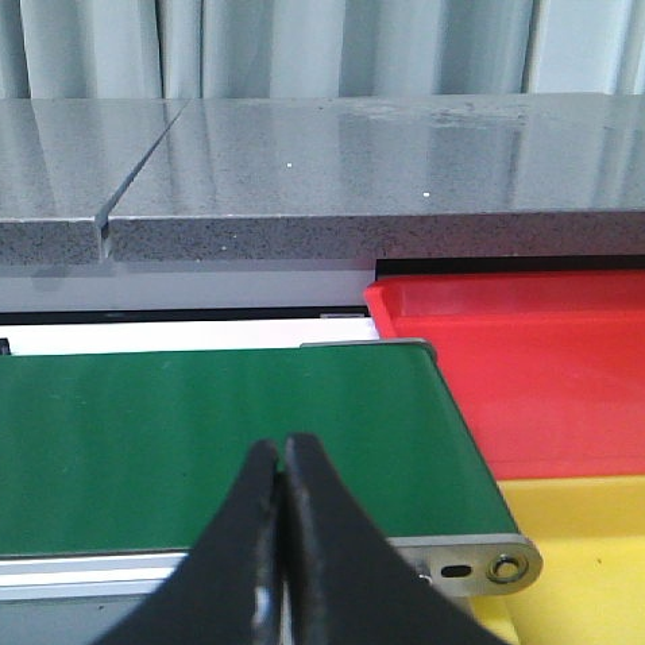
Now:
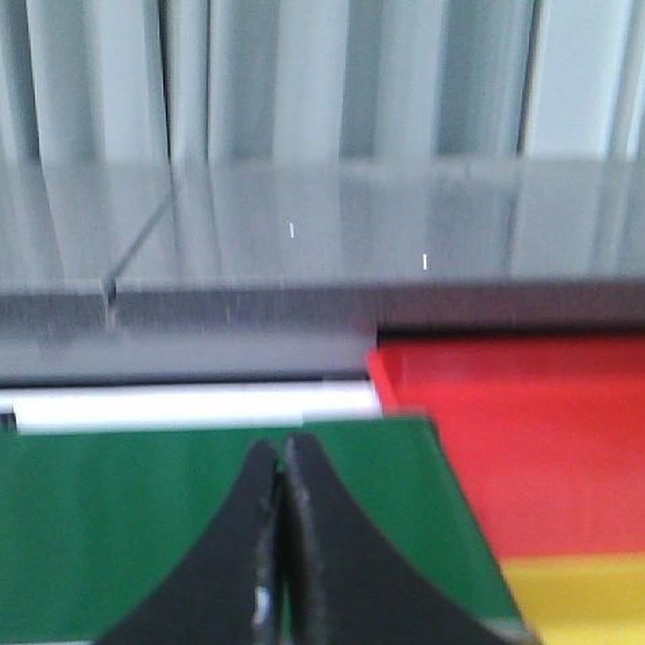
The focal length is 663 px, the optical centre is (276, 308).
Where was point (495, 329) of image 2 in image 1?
[496, 262]
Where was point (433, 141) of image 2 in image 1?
[435, 76]
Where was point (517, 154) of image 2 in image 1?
[521, 90]
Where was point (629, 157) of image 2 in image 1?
[636, 92]
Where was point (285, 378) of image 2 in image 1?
[283, 313]
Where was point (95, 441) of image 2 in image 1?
[90, 368]
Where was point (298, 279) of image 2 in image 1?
[296, 211]
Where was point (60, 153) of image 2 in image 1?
[50, 90]
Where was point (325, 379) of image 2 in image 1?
[323, 314]
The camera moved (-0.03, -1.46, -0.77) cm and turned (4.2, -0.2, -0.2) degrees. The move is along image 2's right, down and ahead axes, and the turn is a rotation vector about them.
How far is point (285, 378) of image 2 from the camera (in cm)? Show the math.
Match in image 1: (283, 313)
Lens distortion: small
Without the rotation = (283, 313) rotated by (-4.2, 0.2, 0.2) degrees = (285, 362)
Disparity in y = 362 − 378 = -16 px
Pixels from centre = 362 − 308 = 54 px
Depth = (focal length × move down − pixels from centre × move ahead) ÷ disparity = (663 × (-1.46) − 54 × (-0.77)) ÷ (-16) = (-967.98 − (-41.58)) ÷ (-16) = -926.4 ÷ (-16) = 57.9 cm
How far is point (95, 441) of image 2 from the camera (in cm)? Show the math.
Match in image 1: (90, 368)
Lens distortion: small
Without the rotation = (90, 368) rotated by (-4.2, 0.2, 0.2) degrees = (90, 417)
Disparity in y = 417 − 441 = -24 px
Pixels from centre = 417 − 308 = 109 px
Depth = (focal length × move down − pixels from centre × move ahead) ÷ disparity = (663 × (-1.46) − 109 × (-0.77)) ÷ (-24) = (-967.98 − (-83.93)) ÷ (-24) = -884.05 ÷ (-24) = 36.8 cm
